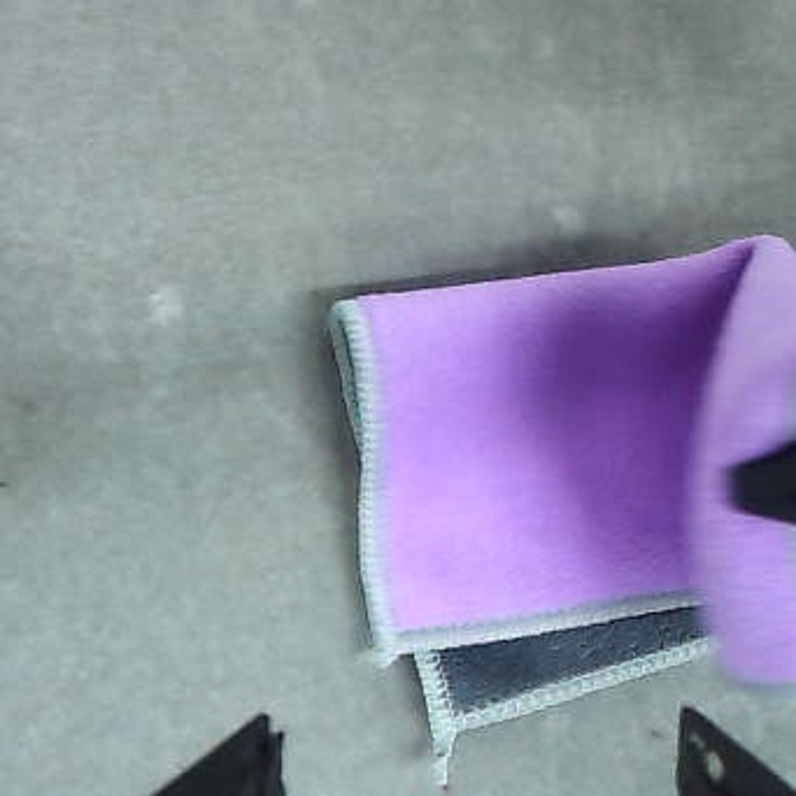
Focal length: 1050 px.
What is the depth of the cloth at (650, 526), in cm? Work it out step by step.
Real size ≈ 12.0 cm
Edge pixels: (613, 268), (670, 666)
Apparent size = sqrt((670 - 613)^2 + (666 - 268)^2) = 402 px
Distance from the camera = focal length * real size / apparent size = 1050 * 12.0 / 402 = 31.3 cm
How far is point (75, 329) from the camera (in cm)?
27.4
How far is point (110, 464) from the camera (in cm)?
27.3
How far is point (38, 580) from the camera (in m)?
0.264
